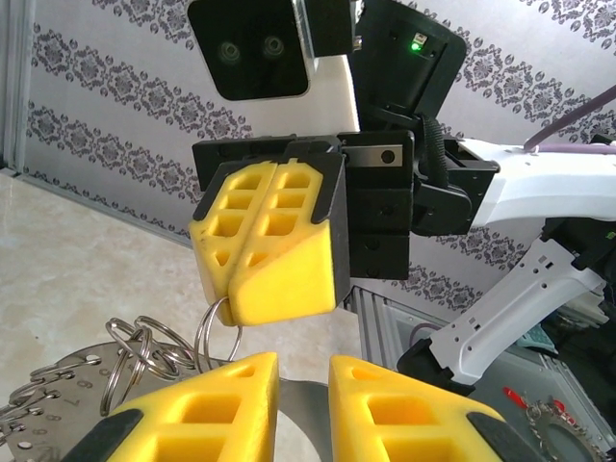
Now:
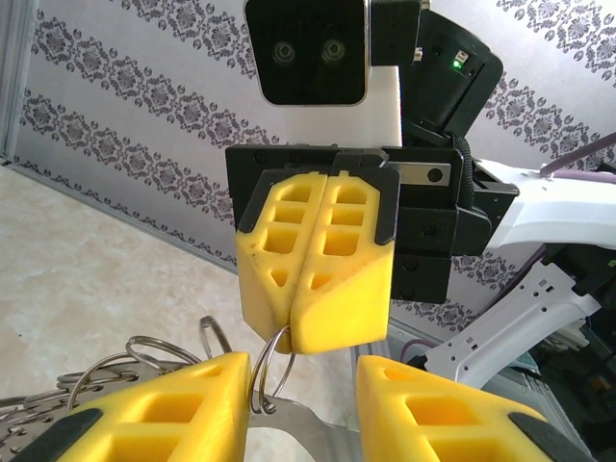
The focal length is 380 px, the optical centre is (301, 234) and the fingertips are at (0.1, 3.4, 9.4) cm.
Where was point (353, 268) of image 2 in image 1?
[287, 246]
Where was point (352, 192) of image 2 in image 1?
[298, 177]
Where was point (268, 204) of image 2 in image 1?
[221, 193]
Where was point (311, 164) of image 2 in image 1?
[267, 154]
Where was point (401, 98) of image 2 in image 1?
[355, 85]
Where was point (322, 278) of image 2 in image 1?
[259, 256]
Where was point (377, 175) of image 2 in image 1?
[323, 160]
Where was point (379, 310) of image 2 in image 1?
[320, 284]
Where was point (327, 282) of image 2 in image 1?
[263, 259]
